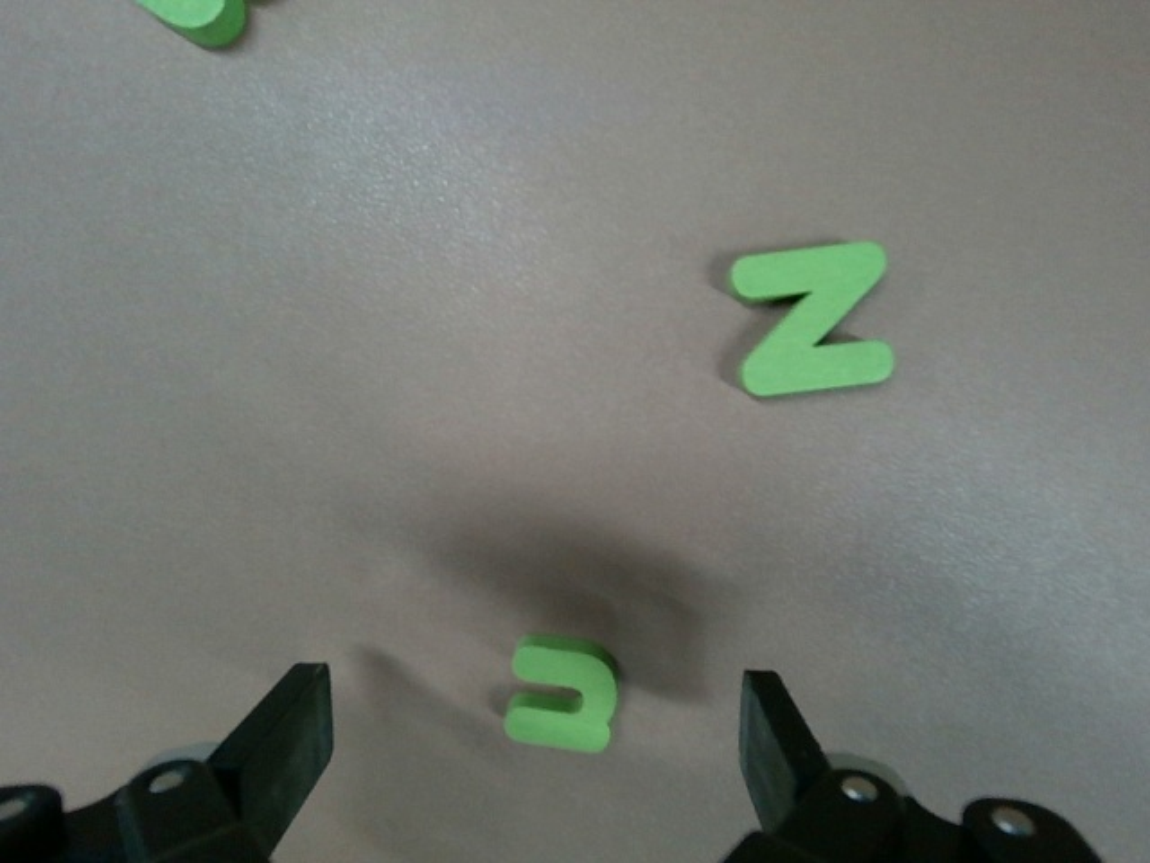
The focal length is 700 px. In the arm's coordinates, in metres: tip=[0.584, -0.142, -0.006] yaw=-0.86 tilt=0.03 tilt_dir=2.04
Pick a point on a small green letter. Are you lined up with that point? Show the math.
Small green letter: pixel (548, 660)
Spot straight below the gripper: (537, 702)
Error right in the picture ~ 0.003 m
Error up in the picture ~ 0.012 m
Picture right, in the arm's axes = (cos(yaw), sin(yaw)) = (cos(-0.86), sin(-0.86)) = (0.652, -0.758)
Picture up, in the arm's axes = (-sin(yaw), cos(yaw)) = (0.758, 0.652)
Move = error right * picture right + error up * picture up = 0.003 * (0.652, -0.758) + 0.012 * (0.758, 0.652) = (0.011, 0.006) m
New position = tip + move = (0.584, -0.142) + (0.011, 0.006) = (0.595, -0.136) m
Length of the move = sqrt(0.011**2 + 0.006**2) = 0.013 m
Lined up (within 0.02 m)? 0.013 < 0.02, so yes
